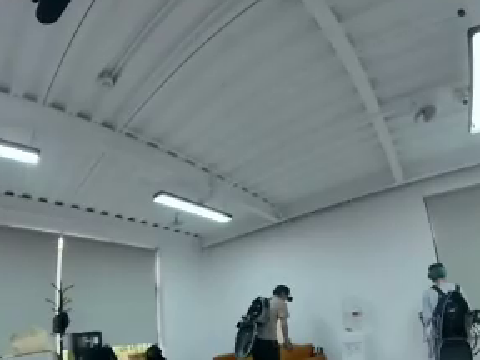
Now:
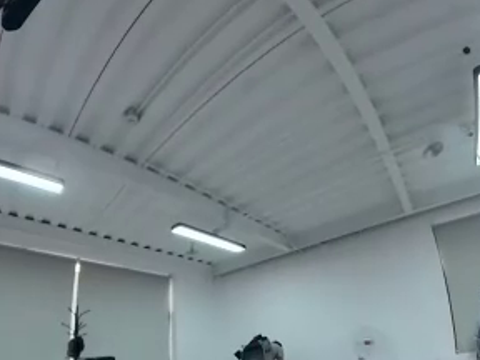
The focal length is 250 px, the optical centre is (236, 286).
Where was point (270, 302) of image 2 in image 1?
[259, 273]
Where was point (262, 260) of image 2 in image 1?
[250, 231]
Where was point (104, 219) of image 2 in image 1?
[85, 190]
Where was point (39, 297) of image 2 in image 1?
[22, 274]
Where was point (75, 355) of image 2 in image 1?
[61, 331]
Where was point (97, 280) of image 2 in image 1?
[81, 254]
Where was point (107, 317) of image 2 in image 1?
[92, 291]
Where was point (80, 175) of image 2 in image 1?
[58, 145]
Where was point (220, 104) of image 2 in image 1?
[199, 63]
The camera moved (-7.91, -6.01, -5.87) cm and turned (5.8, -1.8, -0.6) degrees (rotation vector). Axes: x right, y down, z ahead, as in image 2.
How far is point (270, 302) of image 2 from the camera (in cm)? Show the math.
In image 1: (259, 273)
Lens distortion: small
With the camera's turn undone = (259, 273) rotated by (-5.8, 1.8, 0.6) degrees = (267, 299)
Parallax in x = 267 - 270 = -3 px, too small to triangulate
Depth ~ 434.4 cm
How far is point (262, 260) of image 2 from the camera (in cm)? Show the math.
In image 1: (250, 231)
Lens distortion: small
With the camera's turn undone = (250, 231) rotated by (-5.8, 1.8, 0.6) degrees = (258, 257)
Parallax in x = 258 - 262 = -4 px, too small to triangulate
Depth ~ 458.8 cm
